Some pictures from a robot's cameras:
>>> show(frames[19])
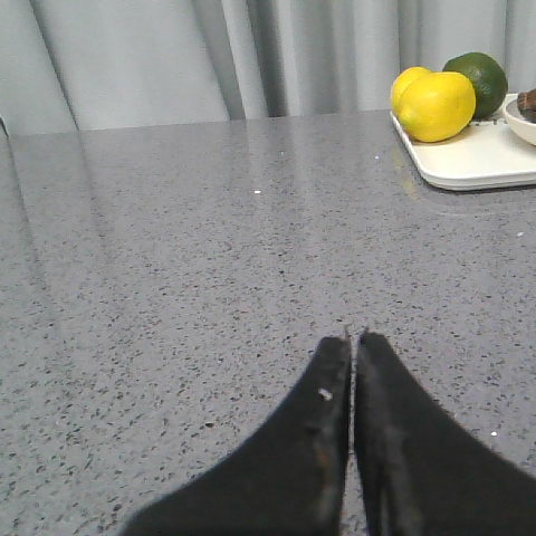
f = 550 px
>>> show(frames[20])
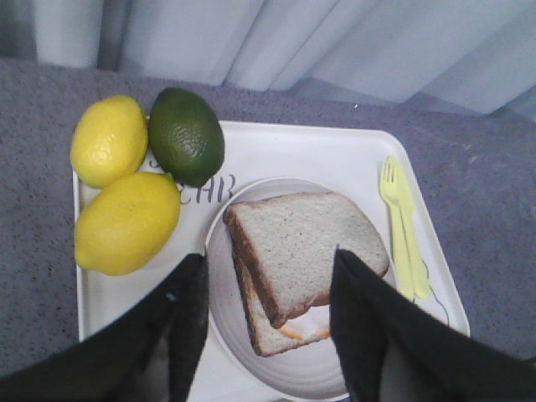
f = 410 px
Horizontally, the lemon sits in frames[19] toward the right.
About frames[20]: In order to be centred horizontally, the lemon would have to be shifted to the right.
